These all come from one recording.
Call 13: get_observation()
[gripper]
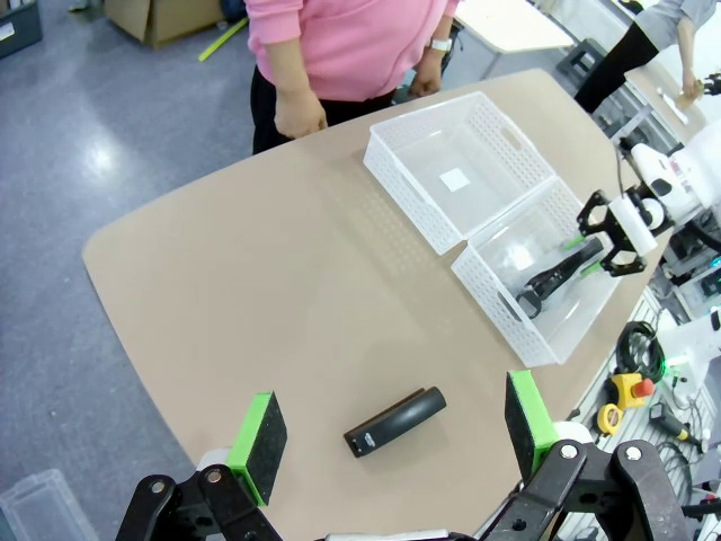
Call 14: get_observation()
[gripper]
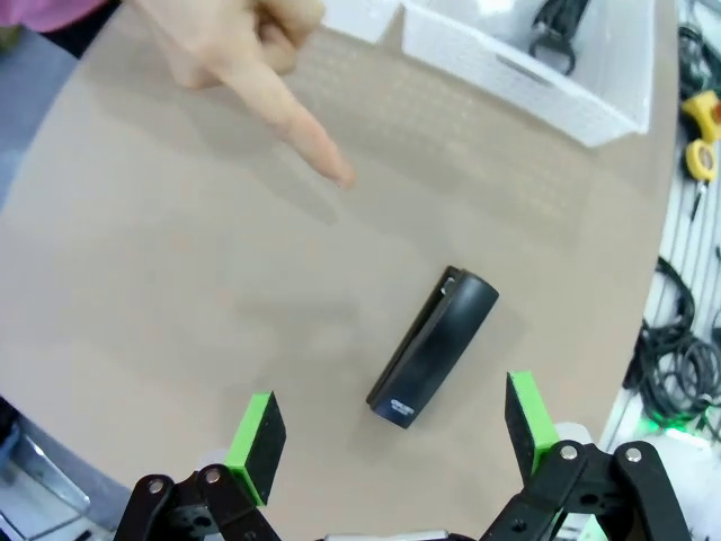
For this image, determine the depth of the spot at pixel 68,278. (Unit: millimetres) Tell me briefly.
About 283 millimeters from the camera.
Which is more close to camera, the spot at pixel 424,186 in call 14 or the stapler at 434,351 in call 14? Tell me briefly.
the stapler at 434,351 in call 14
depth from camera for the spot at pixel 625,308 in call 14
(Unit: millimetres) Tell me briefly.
The spot at pixel 625,308 in call 14 sits about 314 millimeters away.
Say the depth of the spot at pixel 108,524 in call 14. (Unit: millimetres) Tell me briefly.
1089 millimeters, roughly.
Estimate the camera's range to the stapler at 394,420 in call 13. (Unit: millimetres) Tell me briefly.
Looks like 437 millimeters.
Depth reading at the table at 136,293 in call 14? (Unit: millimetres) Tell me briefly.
Roughly 287 millimeters.
